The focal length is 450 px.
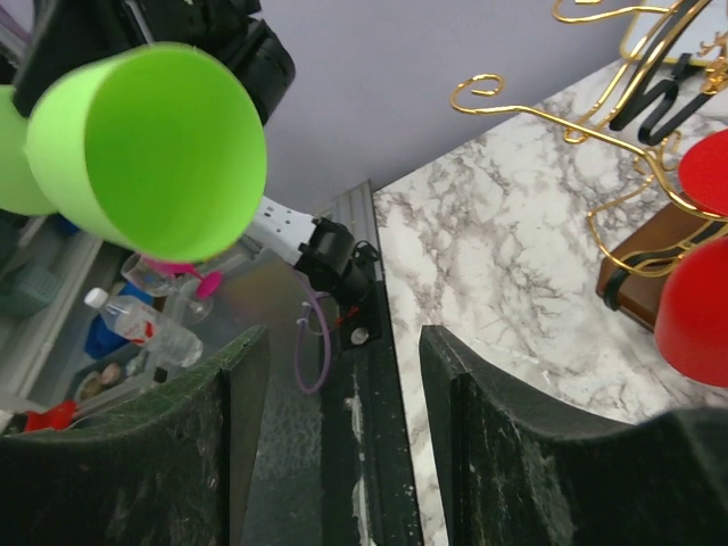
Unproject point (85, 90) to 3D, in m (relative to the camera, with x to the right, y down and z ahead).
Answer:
(-0.097, -0.064, 0.152)

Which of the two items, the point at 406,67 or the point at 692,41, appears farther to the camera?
the point at 406,67

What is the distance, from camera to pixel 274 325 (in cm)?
80.6

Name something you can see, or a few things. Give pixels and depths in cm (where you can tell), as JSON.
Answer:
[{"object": "rack", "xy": [614, 114], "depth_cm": 30.3}, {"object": "green glass", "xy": [148, 148]}]

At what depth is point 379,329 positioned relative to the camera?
65.7 cm

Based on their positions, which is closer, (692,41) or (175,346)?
(692,41)

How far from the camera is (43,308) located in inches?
85.78

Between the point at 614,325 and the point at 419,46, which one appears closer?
the point at 614,325

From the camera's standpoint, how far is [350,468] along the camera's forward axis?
556mm

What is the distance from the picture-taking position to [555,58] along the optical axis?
764 millimetres

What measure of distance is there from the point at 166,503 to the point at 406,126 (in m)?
0.84

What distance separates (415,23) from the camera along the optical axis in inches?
28.07

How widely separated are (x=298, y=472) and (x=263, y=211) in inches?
13.98

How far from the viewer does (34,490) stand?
4.6 cm

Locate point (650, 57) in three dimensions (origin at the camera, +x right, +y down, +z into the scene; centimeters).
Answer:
(18.9, -14.5, 29.4)

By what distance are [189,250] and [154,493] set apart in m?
0.14

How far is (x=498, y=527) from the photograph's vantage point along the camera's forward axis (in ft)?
0.24

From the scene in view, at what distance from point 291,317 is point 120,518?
744mm
